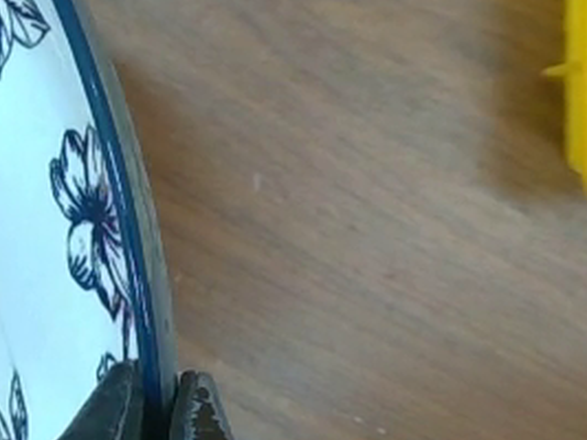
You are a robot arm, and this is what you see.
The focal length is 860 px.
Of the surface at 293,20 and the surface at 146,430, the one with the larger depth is the surface at 293,20.
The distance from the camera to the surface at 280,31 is 31 centimetres.
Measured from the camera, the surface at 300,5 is 31 centimetres away.
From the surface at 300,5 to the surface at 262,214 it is 8 centimetres.
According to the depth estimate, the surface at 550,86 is 32 centimetres from the camera.
